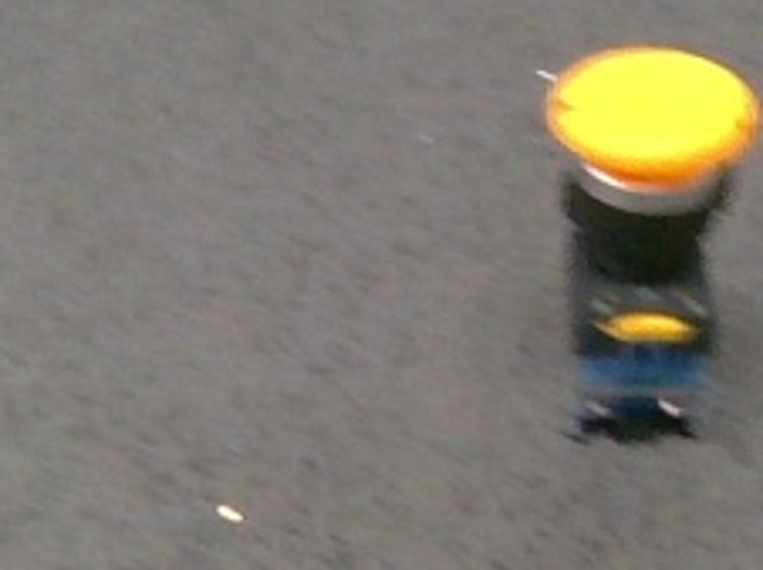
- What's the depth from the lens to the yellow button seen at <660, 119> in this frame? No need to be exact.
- 25 cm.
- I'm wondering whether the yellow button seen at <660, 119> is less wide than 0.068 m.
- Yes.
